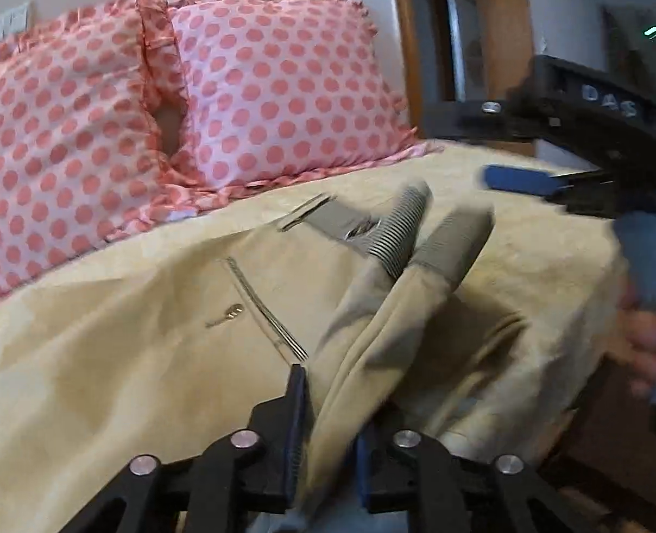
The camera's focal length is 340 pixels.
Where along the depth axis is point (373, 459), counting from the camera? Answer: It's 7.0 centimetres away.
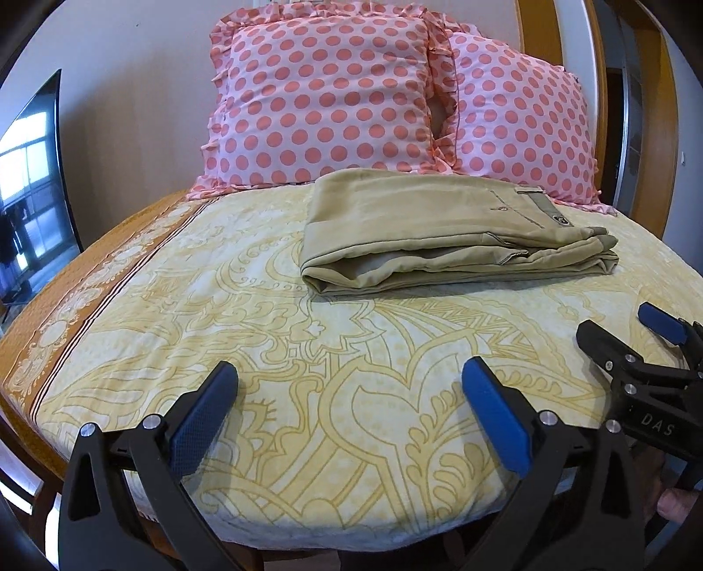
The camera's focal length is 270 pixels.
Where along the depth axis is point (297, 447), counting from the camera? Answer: It's 8.7 centimetres away.
